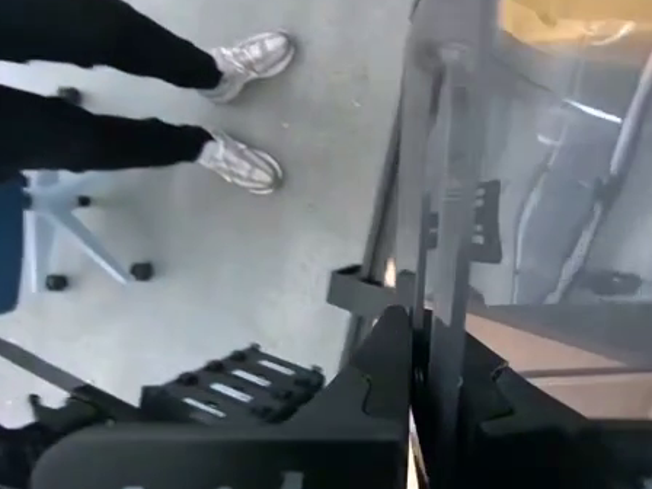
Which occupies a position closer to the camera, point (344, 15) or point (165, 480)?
point (165, 480)

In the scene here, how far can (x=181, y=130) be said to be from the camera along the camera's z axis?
4.368 ft

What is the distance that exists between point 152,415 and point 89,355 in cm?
162.3

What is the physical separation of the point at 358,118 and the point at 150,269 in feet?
2.969

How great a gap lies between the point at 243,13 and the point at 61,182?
0.851 m

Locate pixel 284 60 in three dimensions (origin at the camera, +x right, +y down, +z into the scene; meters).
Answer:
(-0.117, -0.532, 1.374)

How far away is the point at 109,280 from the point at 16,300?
558 mm

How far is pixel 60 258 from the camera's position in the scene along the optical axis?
1.892m

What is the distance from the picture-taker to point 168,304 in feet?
5.498

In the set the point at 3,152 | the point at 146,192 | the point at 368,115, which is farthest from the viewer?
the point at 146,192

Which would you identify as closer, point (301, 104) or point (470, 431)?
point (470, 431)

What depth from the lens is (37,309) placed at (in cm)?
197.5

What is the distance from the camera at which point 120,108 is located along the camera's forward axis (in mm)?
1710

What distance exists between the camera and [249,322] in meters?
1.532

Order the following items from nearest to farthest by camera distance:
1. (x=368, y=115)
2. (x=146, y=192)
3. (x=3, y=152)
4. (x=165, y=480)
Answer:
(x=165, y=480)
(x=3, y=152)
(x=368, y=115)
(x=146, y=192)

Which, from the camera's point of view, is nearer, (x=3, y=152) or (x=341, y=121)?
(x=3, y=152)

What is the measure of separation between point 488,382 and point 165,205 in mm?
1691

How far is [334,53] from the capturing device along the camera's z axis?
1.340m

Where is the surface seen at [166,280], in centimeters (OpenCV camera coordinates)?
(-54.1, 12.2, 167.2)

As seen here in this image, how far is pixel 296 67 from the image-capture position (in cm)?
139.6

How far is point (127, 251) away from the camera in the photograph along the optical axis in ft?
5.703

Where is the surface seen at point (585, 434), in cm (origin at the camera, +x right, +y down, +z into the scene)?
(2.2, 1.6, 3.7)

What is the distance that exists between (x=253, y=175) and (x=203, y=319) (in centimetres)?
52.4
